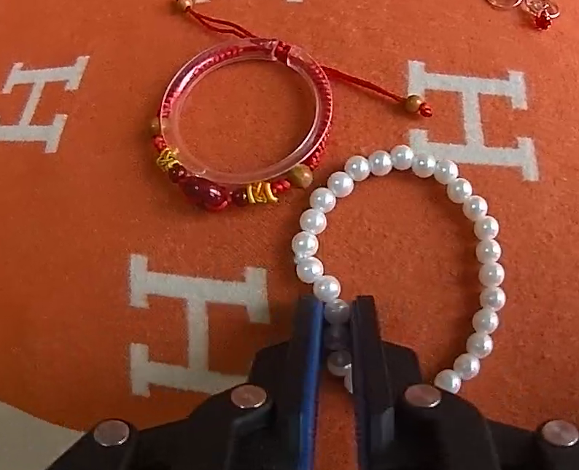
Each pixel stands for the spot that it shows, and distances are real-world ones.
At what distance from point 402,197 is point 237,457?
94mm

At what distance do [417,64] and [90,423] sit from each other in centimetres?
16.8

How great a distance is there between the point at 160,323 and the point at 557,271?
0.415ft

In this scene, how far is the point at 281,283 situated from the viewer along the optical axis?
5.26 inches

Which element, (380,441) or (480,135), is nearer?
(380,441)

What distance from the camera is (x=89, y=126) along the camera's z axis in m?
0.154

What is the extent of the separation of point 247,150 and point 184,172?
22mm

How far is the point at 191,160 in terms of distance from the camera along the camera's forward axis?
13.7cm

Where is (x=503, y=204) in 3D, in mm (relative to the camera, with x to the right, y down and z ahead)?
(68, -9, 132)

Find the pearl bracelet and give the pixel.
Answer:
(485, 240)

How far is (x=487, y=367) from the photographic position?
4.76 inches

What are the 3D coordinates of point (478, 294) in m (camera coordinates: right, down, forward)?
(0.056, 0.019, 0.126)

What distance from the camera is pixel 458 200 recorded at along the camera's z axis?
0.132m

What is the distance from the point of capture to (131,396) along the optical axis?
0.129 m

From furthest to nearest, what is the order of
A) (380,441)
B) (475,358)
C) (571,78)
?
1. (571,78)
2. (475,358)
3. (380,441)

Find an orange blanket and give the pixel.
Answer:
(350, 36)

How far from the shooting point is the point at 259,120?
0.481ft

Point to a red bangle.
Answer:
[241, 119]

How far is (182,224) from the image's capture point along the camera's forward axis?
14.1 cm

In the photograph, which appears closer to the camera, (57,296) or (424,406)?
(424,406)
